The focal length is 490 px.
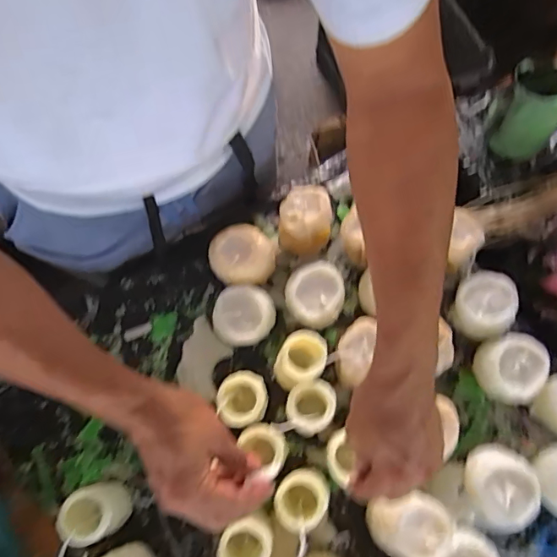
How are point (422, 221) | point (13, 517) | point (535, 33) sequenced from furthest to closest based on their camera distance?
point (535, 33) → point (13, 517) → point (422, 221)

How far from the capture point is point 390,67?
382 mm

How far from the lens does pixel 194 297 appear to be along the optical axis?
686mm

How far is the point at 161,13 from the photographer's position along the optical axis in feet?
0.863

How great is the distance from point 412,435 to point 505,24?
6.426 ft

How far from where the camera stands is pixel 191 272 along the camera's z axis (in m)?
0.698

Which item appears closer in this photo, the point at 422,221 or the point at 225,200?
the point at 422,221

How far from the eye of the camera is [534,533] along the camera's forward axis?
0.582 metres

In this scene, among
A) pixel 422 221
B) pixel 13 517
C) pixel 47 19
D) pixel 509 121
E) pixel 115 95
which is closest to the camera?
pixel 47 19

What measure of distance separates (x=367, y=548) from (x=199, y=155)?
0.487 meters

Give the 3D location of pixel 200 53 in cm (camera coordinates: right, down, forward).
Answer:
(-4.7, -13.7, 29.4)

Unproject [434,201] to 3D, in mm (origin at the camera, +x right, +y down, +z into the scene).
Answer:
(127, -63, 397)

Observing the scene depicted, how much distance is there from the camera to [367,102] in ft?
1.329

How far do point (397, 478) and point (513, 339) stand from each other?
29.5 cm

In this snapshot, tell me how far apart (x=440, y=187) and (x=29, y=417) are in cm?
57.3

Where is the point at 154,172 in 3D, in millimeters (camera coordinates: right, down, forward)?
(-108, -92, 419)

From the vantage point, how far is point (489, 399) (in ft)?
2.076

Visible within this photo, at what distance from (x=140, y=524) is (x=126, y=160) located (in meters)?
0.456

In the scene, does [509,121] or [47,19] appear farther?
[509,121]

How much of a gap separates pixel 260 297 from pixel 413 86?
12.72 inches

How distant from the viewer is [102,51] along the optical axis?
27.2 cm

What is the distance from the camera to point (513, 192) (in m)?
0.740

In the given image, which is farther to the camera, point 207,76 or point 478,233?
point 478,233
